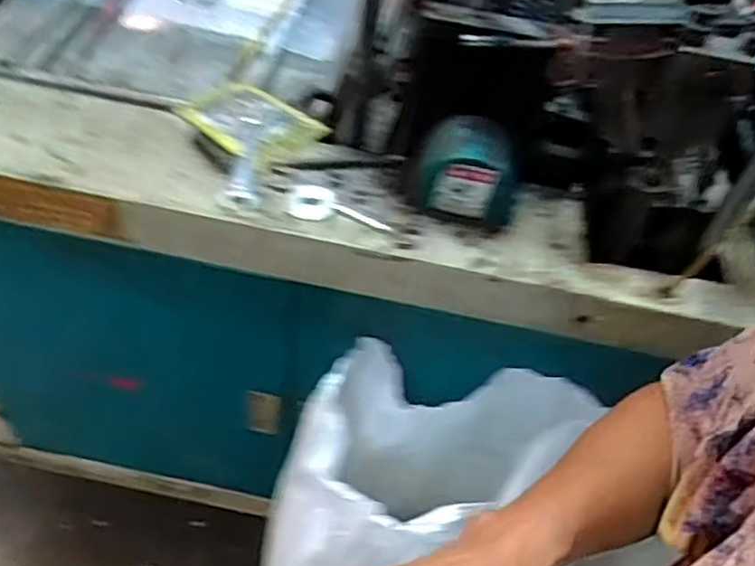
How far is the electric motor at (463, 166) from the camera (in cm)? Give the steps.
Edge pixels: (467, 115), (467, 222)
Real size: about 11.6 cm
Size in pixels = 222 - 115 = 107 px
Focal length: about 670 px
Depth = focal length * real size / size in pixels = 670 * 11.6 / 107 = 72.6 cm
